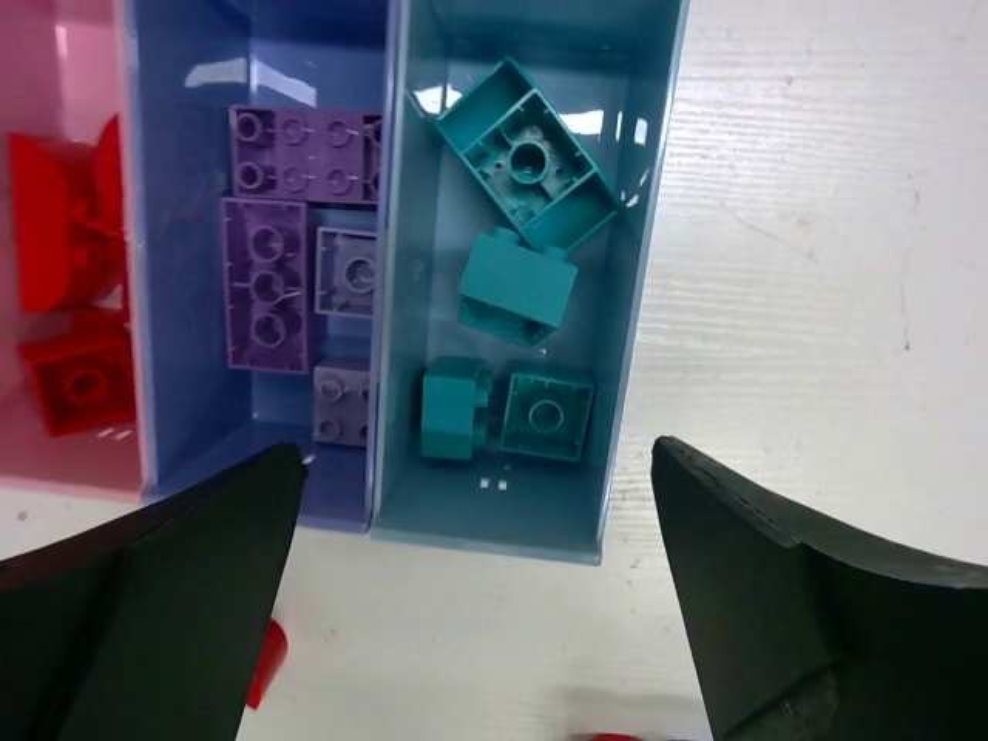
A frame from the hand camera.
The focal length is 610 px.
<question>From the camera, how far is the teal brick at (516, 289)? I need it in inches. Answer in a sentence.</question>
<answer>From where the picture was taken, the teal brick at (516, 289) is about 7.0in away.</answer>
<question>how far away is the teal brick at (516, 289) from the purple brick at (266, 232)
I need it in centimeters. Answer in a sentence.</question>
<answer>A straight line from the purple brick at (266, 232) to the teal brick at (516, 289) would be 10.3cm long.</answer>
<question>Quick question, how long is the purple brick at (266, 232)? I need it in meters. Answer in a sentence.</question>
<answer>At full length, the purple brick at (266, 232) measures close to 0.062m.</answer>
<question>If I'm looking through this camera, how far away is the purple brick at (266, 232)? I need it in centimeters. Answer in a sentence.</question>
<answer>The estimated depth of the purple brick at (266, 232) from the camera is 22.2cm.</answer>
